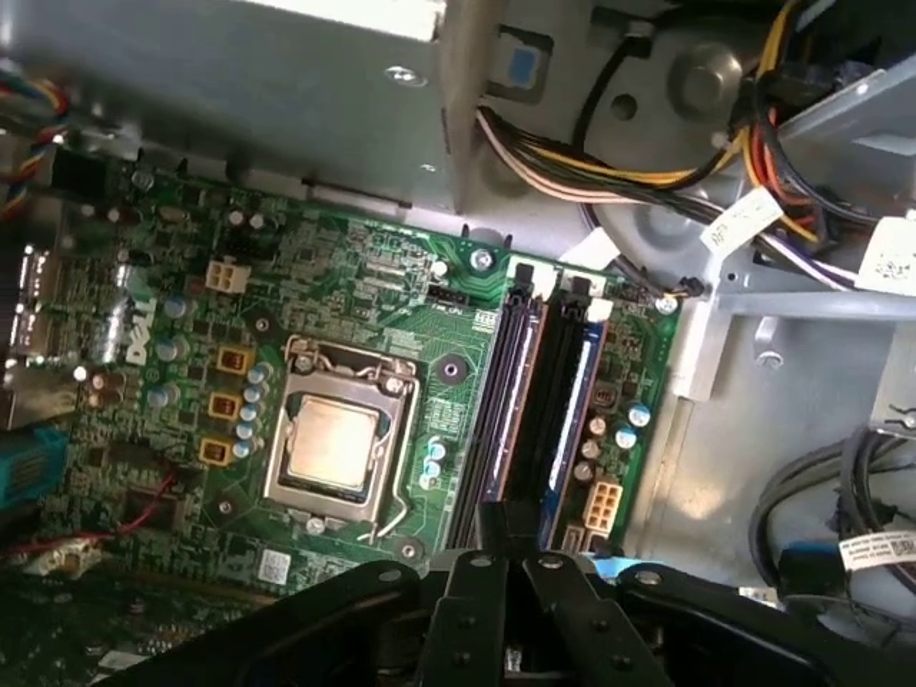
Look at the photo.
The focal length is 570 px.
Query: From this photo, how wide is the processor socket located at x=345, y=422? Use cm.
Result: 5.0 centimetres
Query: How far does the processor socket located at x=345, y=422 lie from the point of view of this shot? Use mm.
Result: 215 millimetres
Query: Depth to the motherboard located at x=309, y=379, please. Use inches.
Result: 8.4 inches
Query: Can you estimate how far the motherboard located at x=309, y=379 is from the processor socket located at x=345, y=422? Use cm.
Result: 2.1 centimetres
